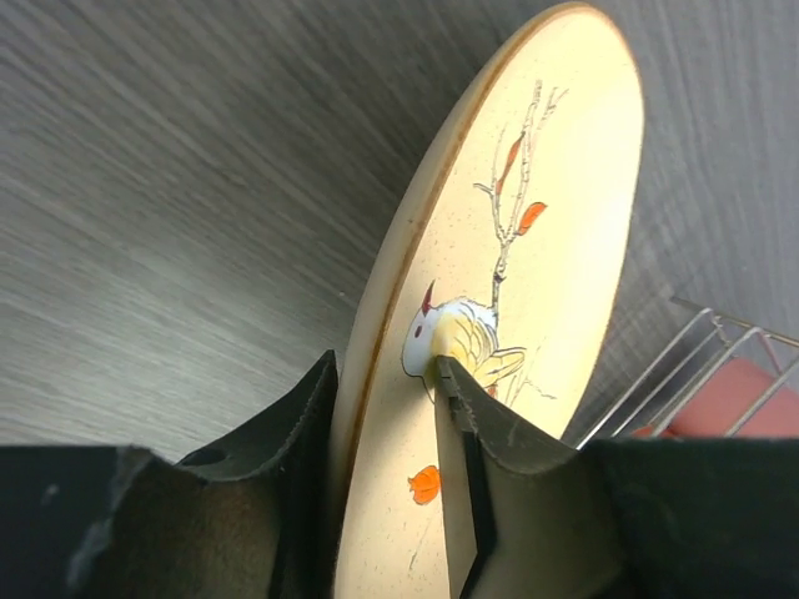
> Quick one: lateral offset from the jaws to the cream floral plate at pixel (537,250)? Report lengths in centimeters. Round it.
About 5 cm to the right, I think.
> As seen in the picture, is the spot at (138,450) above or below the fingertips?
In the picture, the spot at (138,450) is below the fingertips.
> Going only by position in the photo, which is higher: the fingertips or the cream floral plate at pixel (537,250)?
The cream floral plate at pixel (537,250) is higher in the photo.
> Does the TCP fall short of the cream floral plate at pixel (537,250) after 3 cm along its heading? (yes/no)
Yes.
